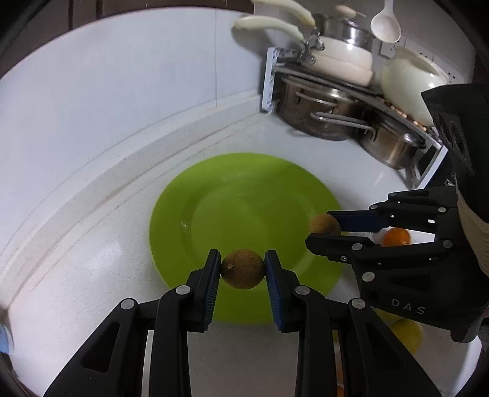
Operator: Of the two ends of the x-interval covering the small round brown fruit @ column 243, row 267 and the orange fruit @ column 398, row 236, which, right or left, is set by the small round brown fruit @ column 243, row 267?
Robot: left
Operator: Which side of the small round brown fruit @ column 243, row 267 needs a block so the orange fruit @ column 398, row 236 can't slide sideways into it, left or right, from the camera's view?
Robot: right
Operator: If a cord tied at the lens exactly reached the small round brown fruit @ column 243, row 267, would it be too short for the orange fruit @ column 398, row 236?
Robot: yes
